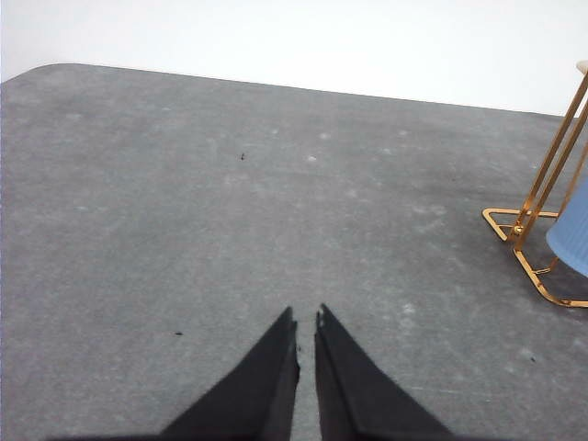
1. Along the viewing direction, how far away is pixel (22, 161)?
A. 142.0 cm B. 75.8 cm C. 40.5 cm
C.
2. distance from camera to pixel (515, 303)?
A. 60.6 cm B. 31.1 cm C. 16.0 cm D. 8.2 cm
B.
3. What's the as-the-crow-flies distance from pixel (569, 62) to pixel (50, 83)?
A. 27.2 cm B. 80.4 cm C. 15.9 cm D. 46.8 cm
B.
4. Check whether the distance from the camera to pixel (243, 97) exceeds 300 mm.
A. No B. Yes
B.
